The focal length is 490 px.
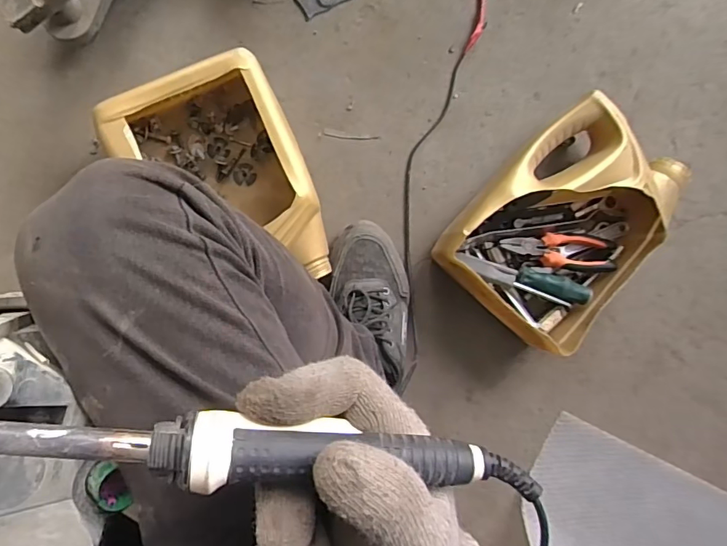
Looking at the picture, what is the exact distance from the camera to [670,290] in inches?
30.42

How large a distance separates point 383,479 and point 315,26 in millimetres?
636

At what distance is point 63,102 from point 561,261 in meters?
0.699

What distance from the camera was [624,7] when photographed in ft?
2.387

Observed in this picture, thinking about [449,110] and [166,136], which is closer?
[166,136]

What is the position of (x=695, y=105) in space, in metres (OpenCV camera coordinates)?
(0.472, -0.241, 0.755)

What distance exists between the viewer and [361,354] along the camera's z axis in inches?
20.19

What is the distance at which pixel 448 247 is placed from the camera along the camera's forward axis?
2.015ft

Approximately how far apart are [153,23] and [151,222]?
20.48 inches

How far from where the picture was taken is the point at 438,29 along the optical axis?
68.4cm

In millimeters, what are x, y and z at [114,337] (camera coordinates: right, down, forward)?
(-129, 33, 242)

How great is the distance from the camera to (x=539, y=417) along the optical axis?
29.37 inches

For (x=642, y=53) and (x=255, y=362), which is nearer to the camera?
(x=255, y=362)

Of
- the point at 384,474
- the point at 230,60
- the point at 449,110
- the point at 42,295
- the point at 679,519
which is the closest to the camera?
the point at 384,474

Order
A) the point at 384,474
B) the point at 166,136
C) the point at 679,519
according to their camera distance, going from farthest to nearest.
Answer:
1. the point at 679,519
2. the point at 166,136
3. the point at 384,474

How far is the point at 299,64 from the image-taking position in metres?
0.663

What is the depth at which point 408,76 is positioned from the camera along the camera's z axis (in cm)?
67.8

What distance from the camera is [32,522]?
231mm

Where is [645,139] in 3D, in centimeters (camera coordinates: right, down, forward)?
(40.1, -19.3, 75.0)

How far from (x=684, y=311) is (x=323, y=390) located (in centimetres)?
75.2

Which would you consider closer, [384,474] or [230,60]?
[384,474]

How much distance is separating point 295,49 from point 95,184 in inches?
19.06

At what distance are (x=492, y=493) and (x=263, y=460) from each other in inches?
25.40
